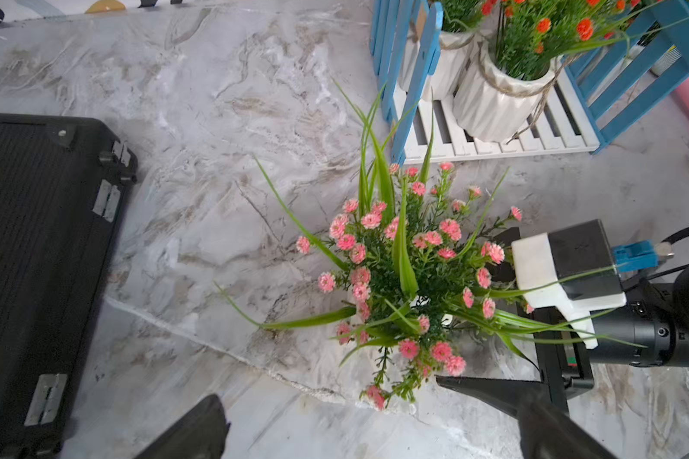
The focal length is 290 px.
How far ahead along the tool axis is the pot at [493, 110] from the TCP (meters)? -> Approx. 0.283 m.
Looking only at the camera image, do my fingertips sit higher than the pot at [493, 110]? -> No.
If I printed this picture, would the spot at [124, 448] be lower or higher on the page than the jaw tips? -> In the picture, the spot at [124, 448] appears lower than the jaw tips.
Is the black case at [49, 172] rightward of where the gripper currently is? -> no
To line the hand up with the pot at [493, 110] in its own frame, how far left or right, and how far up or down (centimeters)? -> Shift 13.3 cm right and 6.4 cm up.
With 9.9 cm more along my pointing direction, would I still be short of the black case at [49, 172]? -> yes
